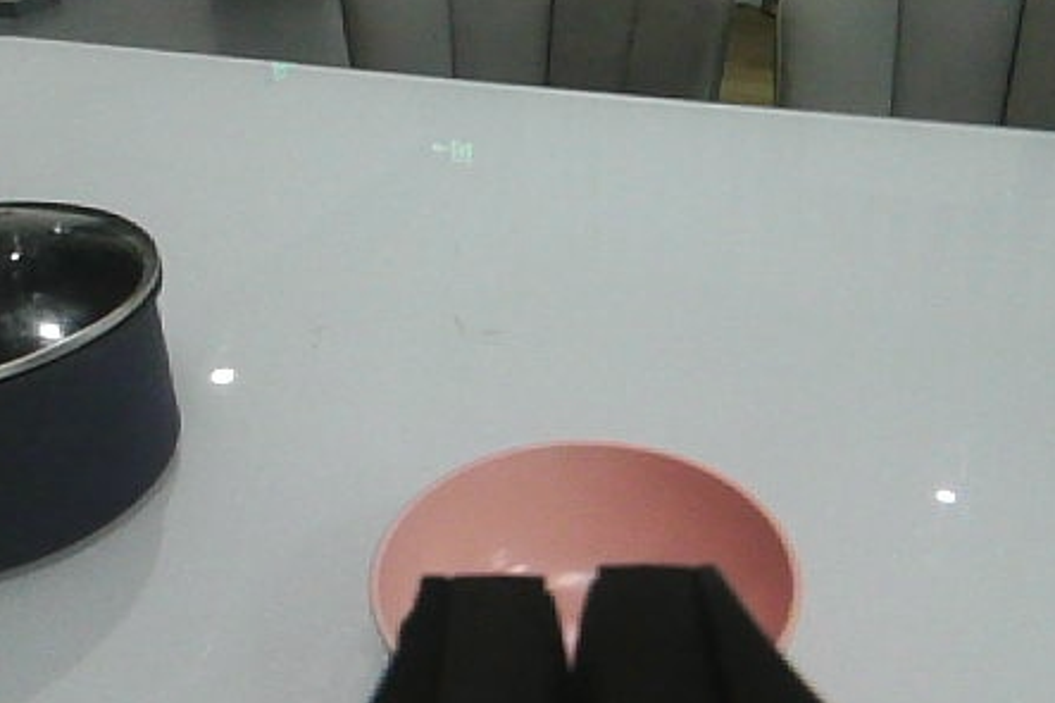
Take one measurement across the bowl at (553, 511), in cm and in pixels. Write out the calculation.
Physical size: about 13.0 cm
Edge pixels: (379, 546), (789, 546)
Size in the image = 789 - 379 = 410 px
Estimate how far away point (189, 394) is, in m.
0.564
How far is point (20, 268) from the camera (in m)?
0.482
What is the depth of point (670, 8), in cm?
130.1
